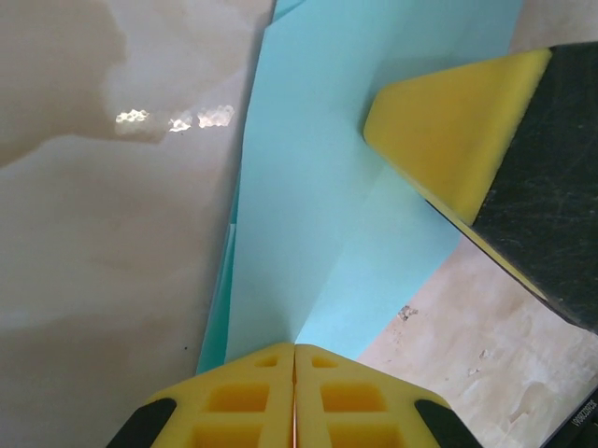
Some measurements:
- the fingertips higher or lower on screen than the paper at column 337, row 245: lower
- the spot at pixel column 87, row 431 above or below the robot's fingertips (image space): below
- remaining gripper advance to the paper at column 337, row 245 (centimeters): 2.4
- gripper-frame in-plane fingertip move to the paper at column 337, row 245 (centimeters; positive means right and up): [+1.2, +2.1]
